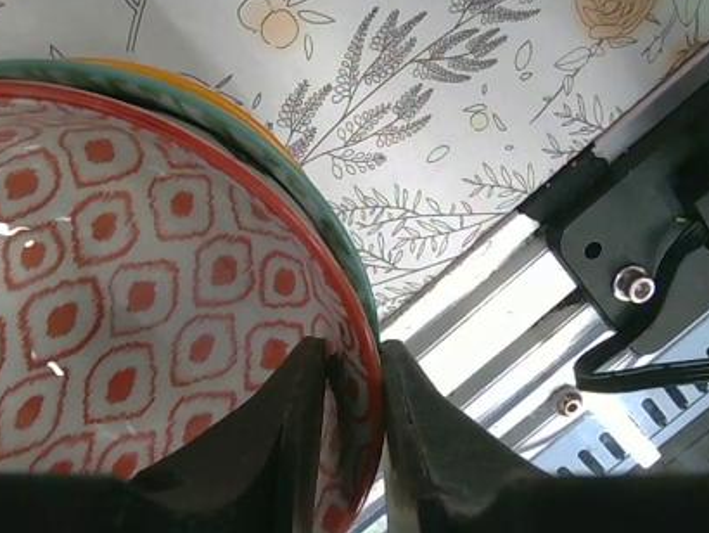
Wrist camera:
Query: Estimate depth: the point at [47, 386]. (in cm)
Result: 16.6 cm.
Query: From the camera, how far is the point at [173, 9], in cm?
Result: 18.2 cm.
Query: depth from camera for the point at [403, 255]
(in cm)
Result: 22.3 cm.
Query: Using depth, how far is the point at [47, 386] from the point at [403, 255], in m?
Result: 0.113 m.
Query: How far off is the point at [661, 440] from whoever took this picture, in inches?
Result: 10.9 in.
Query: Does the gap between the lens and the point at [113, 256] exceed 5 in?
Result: Yes.
